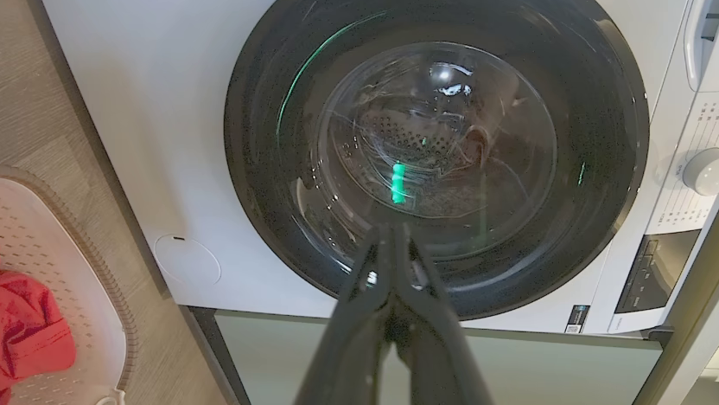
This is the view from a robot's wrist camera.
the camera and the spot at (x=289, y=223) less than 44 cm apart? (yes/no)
no

